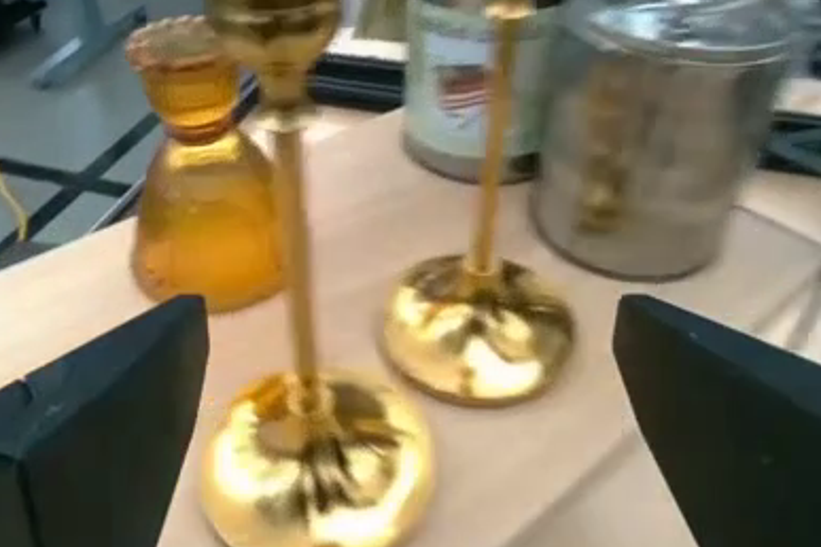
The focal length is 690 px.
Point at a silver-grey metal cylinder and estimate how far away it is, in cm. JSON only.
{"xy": [677, 47], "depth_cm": 20.9}
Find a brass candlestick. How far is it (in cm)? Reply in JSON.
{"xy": [319, 463], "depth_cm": 18.3}
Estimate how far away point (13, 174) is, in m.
2.116
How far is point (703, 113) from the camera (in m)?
0.215
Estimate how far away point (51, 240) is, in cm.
186.5
